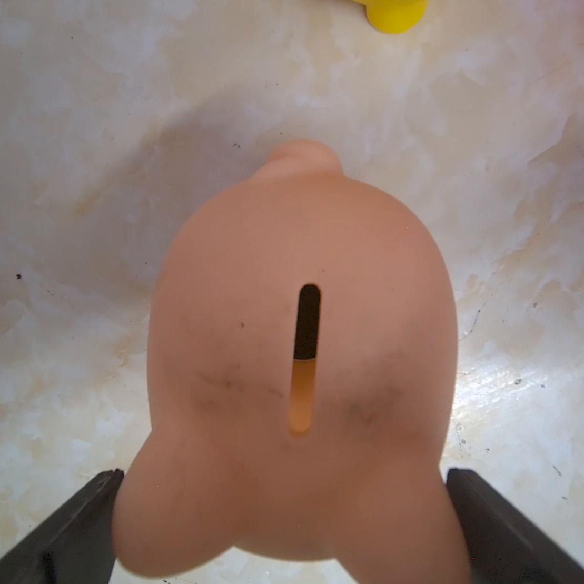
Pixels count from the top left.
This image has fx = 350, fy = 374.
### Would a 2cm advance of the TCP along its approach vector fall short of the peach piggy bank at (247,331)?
No.

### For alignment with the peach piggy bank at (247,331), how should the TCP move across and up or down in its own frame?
Left 0.8cm, then up 4.4cm.

